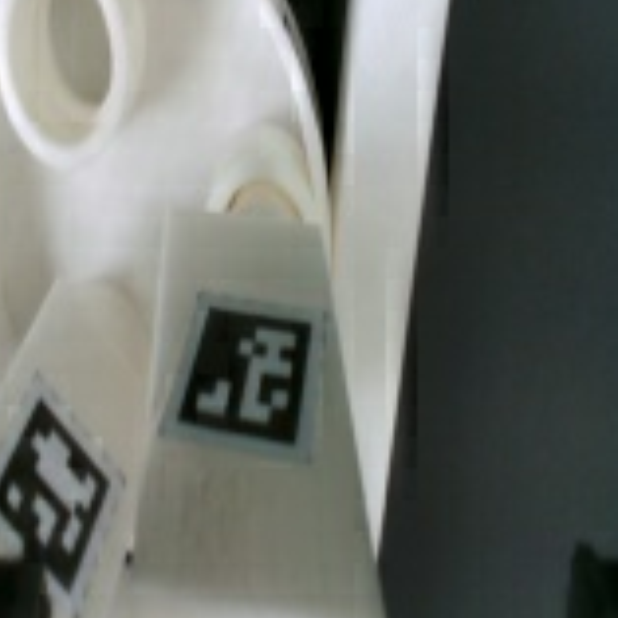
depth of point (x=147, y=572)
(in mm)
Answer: 84 millimetres
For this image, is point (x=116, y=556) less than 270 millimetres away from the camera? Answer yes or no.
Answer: yes
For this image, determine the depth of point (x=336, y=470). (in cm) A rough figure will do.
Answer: 10 centimetres
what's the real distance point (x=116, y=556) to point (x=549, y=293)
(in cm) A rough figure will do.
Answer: 13 centimetres
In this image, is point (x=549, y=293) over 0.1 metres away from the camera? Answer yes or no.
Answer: yes
